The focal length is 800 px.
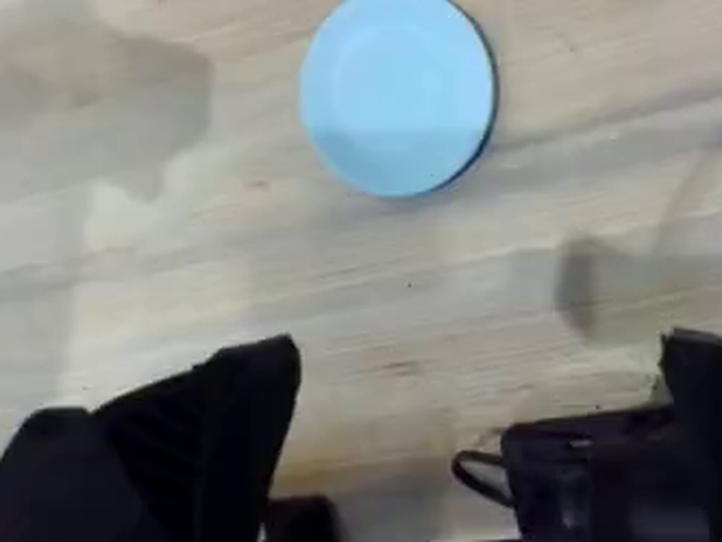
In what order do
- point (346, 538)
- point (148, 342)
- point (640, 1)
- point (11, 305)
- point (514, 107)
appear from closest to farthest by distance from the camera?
point (640, 1) → point (514, 107) → point (346, 538) → point (148, 342) → point (11, 305)

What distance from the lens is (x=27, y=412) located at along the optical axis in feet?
1.938

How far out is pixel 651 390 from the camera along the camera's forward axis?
415 millimetres

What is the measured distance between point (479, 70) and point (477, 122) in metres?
0.028

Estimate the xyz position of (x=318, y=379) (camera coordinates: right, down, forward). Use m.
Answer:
(-0.025, 0.067, 0.496)

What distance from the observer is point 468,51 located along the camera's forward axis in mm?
429

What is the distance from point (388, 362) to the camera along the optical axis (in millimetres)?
477

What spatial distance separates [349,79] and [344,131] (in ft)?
0.096

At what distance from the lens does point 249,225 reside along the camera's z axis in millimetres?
503

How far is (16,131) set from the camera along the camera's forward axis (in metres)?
0.565

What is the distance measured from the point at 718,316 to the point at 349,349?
0.215 metres

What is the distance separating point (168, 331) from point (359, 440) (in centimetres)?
14.6

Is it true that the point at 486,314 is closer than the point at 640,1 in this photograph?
No

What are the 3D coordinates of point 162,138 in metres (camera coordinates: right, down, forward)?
(-0.121, -0.082, 0.521)

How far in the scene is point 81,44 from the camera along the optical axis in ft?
1.759

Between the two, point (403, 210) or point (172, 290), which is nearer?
point (403, 210)

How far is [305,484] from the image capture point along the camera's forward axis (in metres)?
0.509
